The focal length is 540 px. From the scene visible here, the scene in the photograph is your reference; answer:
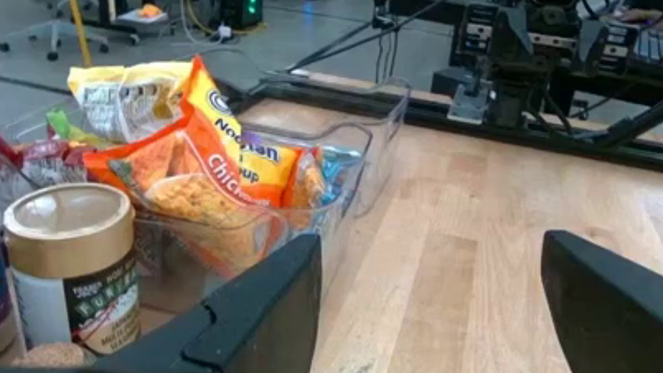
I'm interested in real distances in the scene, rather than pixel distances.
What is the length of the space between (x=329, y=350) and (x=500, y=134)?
1.564 feet

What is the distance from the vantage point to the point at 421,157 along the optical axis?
0.675m

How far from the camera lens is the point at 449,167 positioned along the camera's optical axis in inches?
25.59

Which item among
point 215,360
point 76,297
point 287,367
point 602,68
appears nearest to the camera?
point 215,360

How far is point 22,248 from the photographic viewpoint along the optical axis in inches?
10.72

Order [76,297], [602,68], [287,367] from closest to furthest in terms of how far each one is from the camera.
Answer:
1. [287,367]
2. [76,297]
3. [602,68]

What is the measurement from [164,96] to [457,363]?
0.971ft

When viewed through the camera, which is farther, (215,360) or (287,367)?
(287,367)

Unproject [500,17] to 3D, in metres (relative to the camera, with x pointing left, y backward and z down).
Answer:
(-0.181, -0.547, -0.180)

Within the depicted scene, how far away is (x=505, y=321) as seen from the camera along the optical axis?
40.9cm

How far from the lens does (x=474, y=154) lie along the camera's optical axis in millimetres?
693

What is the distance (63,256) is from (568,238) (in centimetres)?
24.8

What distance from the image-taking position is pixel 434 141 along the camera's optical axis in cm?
72.4

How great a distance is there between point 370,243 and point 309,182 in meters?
0.135

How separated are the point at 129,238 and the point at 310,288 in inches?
9.00

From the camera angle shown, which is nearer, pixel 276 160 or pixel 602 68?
pixel 276 160

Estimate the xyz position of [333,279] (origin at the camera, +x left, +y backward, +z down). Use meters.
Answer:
(-0.003, -0.441, 0.075)

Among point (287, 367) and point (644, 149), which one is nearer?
point (287, 367)

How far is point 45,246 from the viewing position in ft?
0.885

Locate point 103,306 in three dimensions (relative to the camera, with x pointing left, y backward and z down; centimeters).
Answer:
(11.7, -29.1, 6.1)

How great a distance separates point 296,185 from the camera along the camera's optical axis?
385mm

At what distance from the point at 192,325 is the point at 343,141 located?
0.634 meters

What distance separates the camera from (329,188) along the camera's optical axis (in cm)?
37.9
